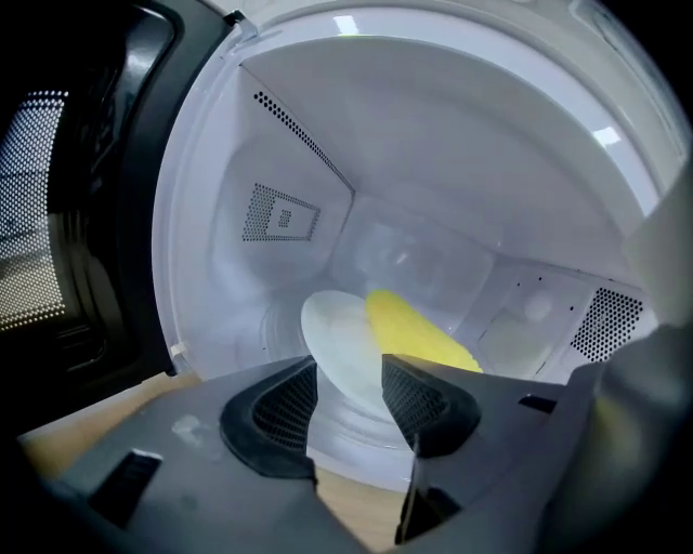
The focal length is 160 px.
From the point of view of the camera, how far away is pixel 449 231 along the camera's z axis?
0.814 feet

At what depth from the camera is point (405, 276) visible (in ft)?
0.94

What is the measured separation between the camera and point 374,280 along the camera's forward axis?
29.9cm

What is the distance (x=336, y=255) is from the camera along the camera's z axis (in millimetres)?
305

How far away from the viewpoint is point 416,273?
0.919 ft

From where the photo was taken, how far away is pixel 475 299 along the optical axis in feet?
0.82

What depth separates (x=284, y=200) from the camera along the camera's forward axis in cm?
15.4
